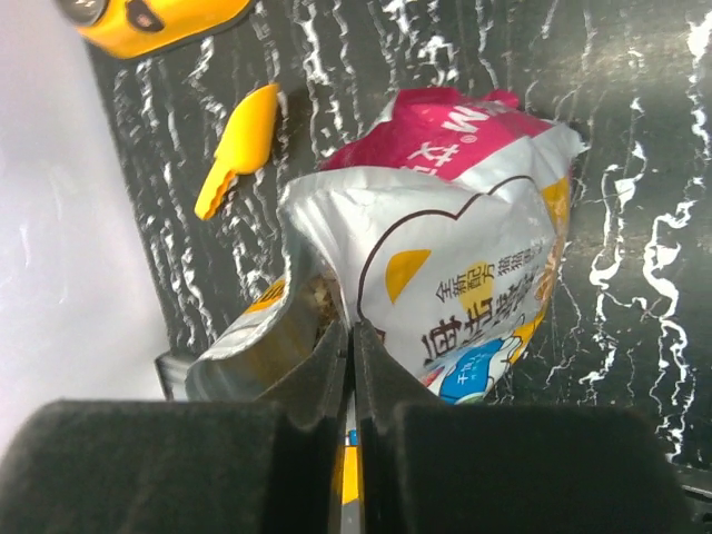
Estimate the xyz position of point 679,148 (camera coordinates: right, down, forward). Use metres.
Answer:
(0.237, -0.090, 0.317)

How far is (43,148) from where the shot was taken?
0.634m

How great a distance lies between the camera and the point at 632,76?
0.317m

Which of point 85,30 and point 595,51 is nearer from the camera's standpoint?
point 595,51

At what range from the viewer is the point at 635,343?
1.238ft

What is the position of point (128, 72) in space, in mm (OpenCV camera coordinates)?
(-316, -275, 598)

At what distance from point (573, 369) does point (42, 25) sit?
0.826m

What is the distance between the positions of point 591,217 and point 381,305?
0.281 metres

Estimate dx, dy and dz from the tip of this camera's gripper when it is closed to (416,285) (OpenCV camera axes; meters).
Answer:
(0.025, -0.014, 0.023)

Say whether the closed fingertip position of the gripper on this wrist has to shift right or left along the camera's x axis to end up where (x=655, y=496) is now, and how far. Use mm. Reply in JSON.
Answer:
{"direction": "right", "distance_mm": 22}

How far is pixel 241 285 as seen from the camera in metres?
0.622

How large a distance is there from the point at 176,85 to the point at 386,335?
53.2cm

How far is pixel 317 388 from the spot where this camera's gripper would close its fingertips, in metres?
0.063

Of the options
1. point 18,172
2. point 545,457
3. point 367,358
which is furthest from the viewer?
point 18,172

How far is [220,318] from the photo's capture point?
676 millimetres

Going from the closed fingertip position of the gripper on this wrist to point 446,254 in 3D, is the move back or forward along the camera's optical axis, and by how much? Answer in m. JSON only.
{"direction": "forward", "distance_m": 0.030}

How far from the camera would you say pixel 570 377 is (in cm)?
41.9

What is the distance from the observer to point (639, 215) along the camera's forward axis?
0.344 m

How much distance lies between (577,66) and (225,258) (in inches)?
19.00

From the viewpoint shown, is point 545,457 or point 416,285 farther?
point 416,285

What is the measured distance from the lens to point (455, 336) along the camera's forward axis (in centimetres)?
19.5

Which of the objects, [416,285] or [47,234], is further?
[47,234]

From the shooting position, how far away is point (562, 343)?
1.351ft

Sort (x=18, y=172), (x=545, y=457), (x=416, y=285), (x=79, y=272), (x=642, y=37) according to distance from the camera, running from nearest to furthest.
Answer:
(x=545, y=457)
(x=416, y=285)
(x=642, y=37)
(x=18, y=172)
(x=79, y=272)

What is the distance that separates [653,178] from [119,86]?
2.176ft

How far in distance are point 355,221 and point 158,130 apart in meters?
0.556

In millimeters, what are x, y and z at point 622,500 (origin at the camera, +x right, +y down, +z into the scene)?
(18, 16, 29)
